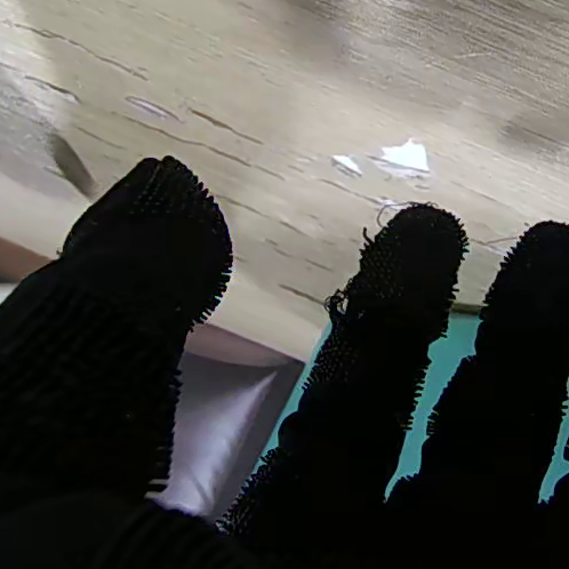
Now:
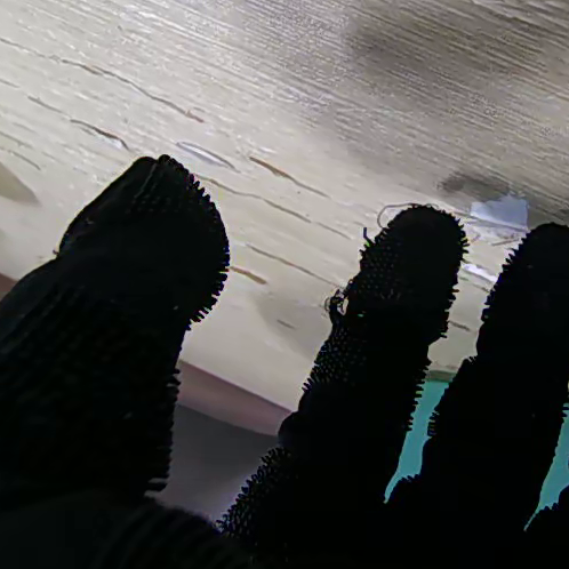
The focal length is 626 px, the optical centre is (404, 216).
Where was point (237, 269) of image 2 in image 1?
hidden
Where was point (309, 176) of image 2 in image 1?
[246, 126]
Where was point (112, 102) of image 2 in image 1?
[64, 61]
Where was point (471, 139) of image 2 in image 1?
[375, 97]
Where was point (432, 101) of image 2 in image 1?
[340, 66]
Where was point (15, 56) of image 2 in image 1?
out of view
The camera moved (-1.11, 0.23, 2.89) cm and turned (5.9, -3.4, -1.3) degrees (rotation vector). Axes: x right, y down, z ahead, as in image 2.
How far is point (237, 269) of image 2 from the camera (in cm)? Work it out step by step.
In image 1: hidden, so can't triangulate
Depth ≈ 26.3 cm
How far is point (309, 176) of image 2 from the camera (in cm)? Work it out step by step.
In image 1: (246, 126)
Lens distortion: small
With the camera's turn undone = (246, 126) rotated by (-5.9, 3.4, 1.3) degrees = (288, 189)
Shift in x = 288 - 309 = -21 px
Pixels from centre = 288 - 404 = -116 px
Depth = (focal length × move right - pixels from centre × move ahead) / shift = (626 × (-1.11) - (-116) × 2.89) / (-21) = (-694.86 - (-335.24)) / (-21) = -359.62 / (-21) = 17.1 cm
